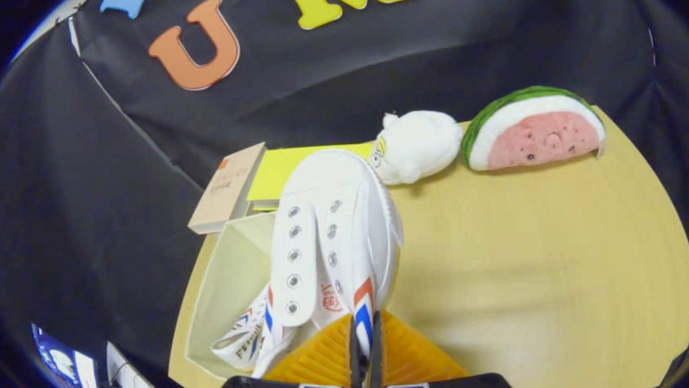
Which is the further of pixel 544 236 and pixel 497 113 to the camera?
pixel 497 113

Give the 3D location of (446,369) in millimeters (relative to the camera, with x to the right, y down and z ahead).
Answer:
(37, 77, 73)

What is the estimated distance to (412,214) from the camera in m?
0.472

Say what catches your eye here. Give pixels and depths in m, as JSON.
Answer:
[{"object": "lid", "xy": [229, 188], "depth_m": 0.567}, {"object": "open box", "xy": [220, 289], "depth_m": 0.357}, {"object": "white shoe", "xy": [334, 232], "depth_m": 0.147}, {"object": "table", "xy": [539, 272], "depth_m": 0.289}]

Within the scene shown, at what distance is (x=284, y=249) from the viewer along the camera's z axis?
14.9 cm

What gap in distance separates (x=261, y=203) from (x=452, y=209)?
1.220 ft

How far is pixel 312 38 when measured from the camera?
21.52 inches

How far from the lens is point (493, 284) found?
314mm

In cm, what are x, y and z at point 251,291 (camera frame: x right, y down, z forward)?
(-16.8, 19.3, 41.7)

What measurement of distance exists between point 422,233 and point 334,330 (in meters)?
0.351

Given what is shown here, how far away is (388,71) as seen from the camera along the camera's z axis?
0.604 meters

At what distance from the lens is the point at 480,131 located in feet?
1.349

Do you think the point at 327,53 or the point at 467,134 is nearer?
the point at 467,134

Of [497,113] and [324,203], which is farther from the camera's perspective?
[497,113]

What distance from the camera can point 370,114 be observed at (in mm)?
713

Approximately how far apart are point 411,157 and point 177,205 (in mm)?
917

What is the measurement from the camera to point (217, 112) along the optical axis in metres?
0.730

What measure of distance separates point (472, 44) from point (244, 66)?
1.972 ft
